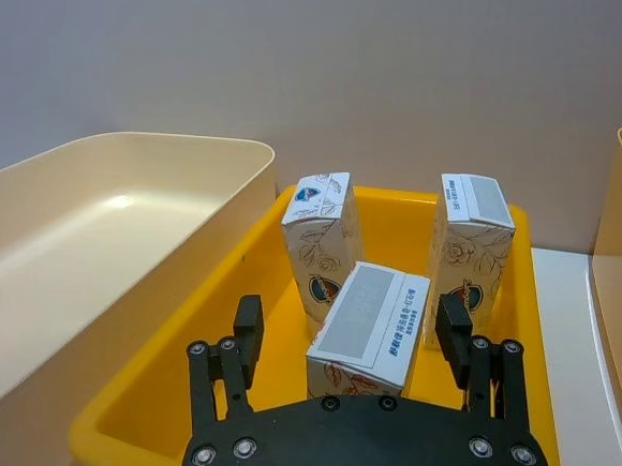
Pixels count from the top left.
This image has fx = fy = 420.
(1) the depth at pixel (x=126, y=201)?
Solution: approximately 0.492 m
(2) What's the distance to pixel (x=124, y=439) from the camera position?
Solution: approximately 0.184 m
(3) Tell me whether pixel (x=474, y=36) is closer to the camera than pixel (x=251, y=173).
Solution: yes
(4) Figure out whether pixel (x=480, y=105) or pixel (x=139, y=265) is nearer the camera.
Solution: pixel (x=480, y=105)
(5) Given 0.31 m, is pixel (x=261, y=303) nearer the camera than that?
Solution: yes
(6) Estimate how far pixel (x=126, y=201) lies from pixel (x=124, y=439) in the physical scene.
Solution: approximately 0.358 m
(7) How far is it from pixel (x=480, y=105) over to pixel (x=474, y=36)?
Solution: approximately 0.052 m
